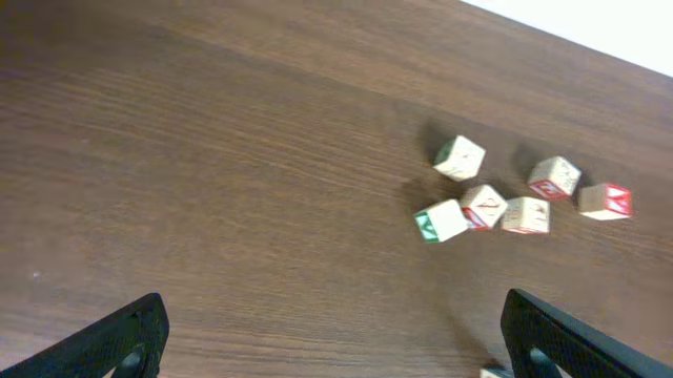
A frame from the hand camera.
How far forward until the jaws are level with the pale shell block @ column 461, row 155?
Answer:
232 mm
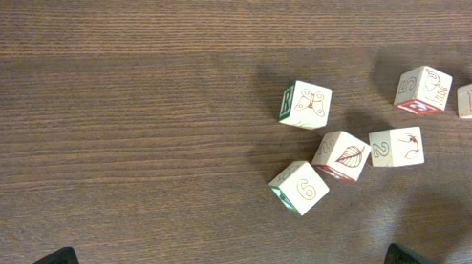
How far forward until the jaws are level with the pale shell block @ column 342, row 153?
Answer:
147 mm
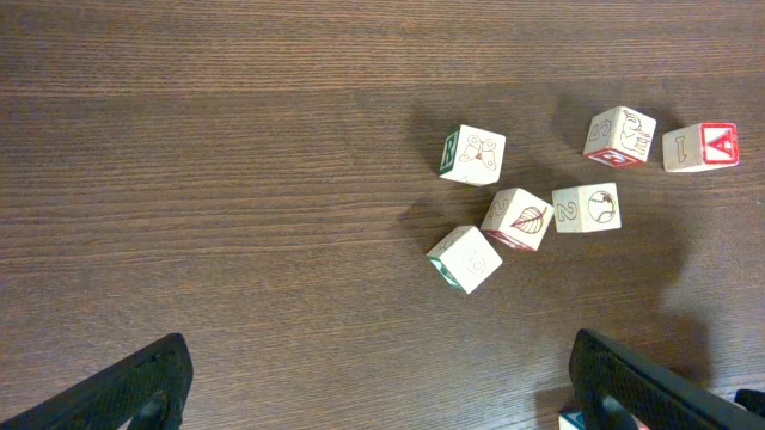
How far forward until the jaws are level with the pale shell block @ column 519, row 215?
Answer:
147 mm
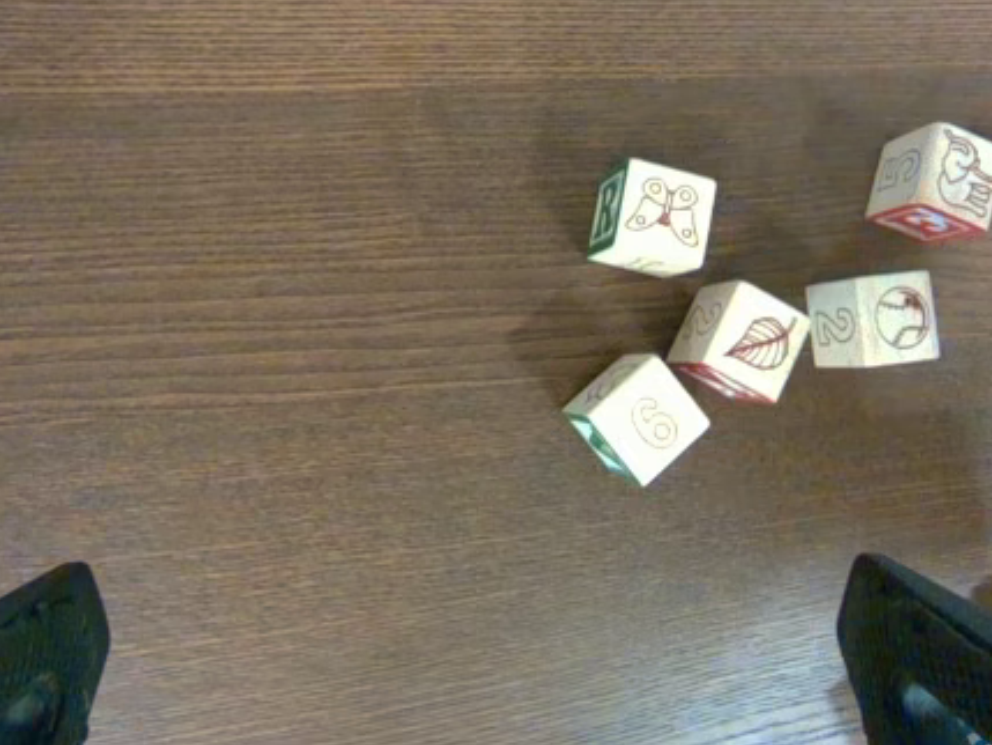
How far forward until the jaws are level with the pale shell block @ column 741, row 336?
Answer:
147 mm
